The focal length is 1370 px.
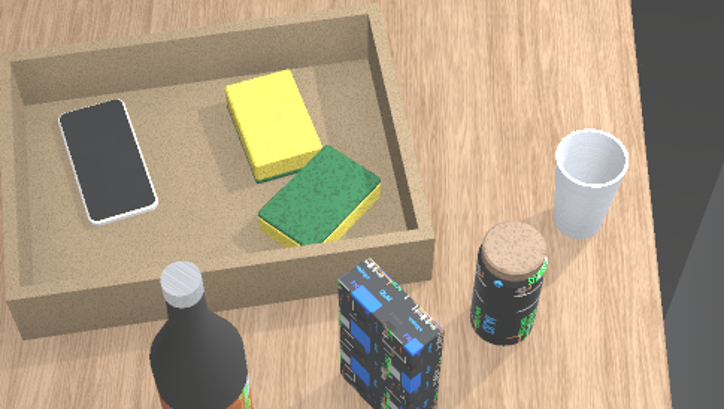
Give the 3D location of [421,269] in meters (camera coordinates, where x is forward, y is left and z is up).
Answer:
(1.321, -0.058, -0.063)

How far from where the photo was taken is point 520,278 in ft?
3.928

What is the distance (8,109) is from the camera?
1.367 meters

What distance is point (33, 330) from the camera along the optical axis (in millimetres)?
1291

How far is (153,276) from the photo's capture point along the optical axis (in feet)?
4.119

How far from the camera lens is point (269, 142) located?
4.566 feet

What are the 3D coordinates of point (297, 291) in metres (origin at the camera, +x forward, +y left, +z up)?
(1.316, 0.062, -0.084)

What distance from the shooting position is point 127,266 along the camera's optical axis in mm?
1347

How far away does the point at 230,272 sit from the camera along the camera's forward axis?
1267mm

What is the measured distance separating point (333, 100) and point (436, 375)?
0.400 meters

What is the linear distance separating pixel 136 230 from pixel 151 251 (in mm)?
30

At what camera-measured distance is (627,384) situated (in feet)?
4.190
